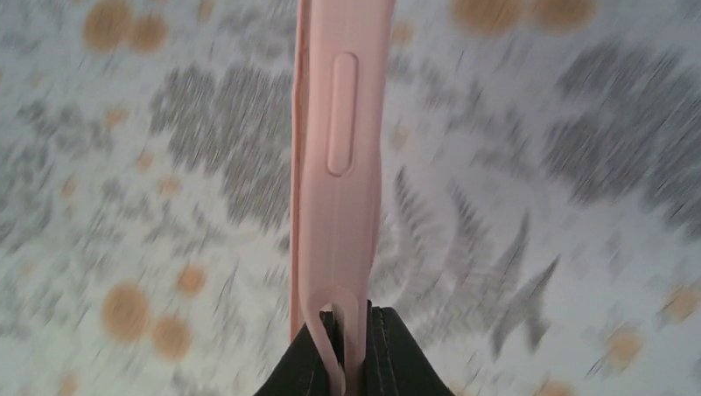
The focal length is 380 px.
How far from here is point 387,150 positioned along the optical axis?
0.738 feet

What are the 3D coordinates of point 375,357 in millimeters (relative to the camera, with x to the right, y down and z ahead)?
(5, 30, 70)

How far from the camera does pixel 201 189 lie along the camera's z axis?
25.1cm

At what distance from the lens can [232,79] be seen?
10.08 inches

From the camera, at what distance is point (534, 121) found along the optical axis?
20.8 centimetres

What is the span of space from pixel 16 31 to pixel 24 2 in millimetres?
27

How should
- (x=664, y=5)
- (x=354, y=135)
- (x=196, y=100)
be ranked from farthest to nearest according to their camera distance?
(x=196, y=100) → (x=664, y=5) → (x=354, y=135)

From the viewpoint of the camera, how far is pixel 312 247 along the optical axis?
60 millimetres

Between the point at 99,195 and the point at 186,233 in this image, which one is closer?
the point at 186,233

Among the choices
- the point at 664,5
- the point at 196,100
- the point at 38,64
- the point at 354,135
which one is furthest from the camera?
the point at 38,64

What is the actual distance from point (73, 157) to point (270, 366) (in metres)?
0.22

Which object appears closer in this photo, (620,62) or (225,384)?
(620,62)

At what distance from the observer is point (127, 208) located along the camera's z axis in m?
0.26

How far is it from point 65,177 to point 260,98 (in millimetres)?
167

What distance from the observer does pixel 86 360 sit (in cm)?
25.6

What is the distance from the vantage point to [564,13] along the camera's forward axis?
0.21 meters

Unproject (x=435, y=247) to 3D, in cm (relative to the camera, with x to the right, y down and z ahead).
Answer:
(4.8, 2.8, 21.2)

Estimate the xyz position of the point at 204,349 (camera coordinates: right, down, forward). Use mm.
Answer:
(-93, 96, 237)

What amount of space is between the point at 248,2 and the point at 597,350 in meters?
0.30

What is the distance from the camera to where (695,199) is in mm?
186

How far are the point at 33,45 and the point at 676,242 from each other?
1.521ft

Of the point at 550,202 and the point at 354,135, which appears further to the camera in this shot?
the point at 550,202

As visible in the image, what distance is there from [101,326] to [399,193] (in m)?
0.22
